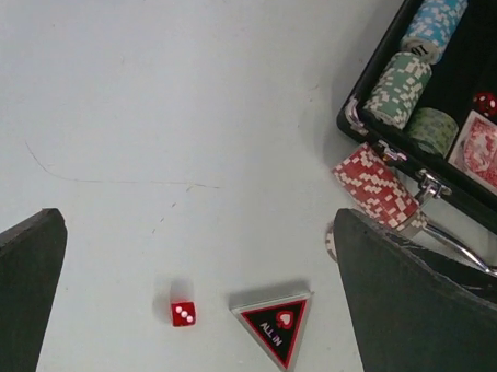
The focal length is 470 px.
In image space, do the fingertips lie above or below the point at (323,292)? Above.
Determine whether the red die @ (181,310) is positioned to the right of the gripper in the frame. No.
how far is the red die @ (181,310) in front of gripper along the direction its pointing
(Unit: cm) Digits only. 5.9
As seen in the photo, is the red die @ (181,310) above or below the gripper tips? Below.
